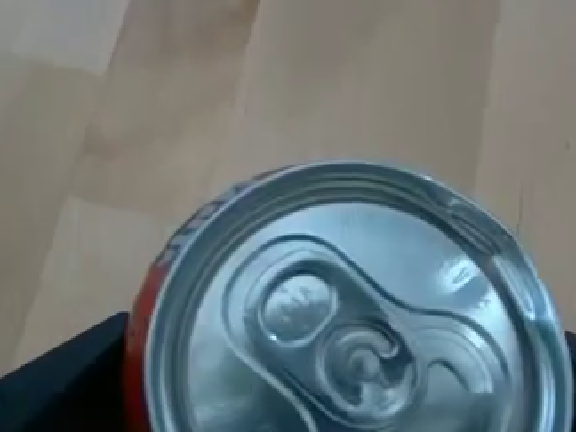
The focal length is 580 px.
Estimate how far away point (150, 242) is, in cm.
19.7
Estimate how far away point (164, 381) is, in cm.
7.4
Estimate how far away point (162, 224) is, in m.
0.20
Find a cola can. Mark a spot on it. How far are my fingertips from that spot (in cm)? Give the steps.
Where the fingertips would meet: pixel (311, 335), depth ≈ 11.0 cm
Cola can: pixel (349, 365), depth ≈ 7.8 cm
Ahead = object depth - fingertip depth = 7.8 - 11.0 = -3.2 cm
Right of the fingertips ≈ 0.2 cm
Down from the fingertips ≈ -0.1 cm
Total distance = sqrt(ahead^2 + right^2 + down^2) = sqrt((-3.2)^2 + 0.2^2 + (-0.1)^2) = 3.2 cm
